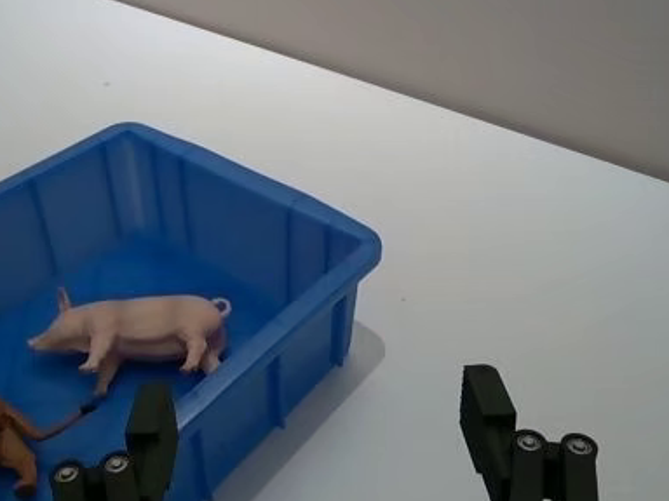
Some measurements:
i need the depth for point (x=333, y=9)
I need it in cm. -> 57.1 centimeters, roughly.
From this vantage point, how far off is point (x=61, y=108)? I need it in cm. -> Somewhere near 52.7 centimeters.
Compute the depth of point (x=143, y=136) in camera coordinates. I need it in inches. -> Looks like 14.6 inches.
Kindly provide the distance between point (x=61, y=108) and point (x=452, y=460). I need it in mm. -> 401 millimeters or so.
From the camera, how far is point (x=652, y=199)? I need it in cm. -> I'd say 46.7 centimeters.
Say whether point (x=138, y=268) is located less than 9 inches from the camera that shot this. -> No.
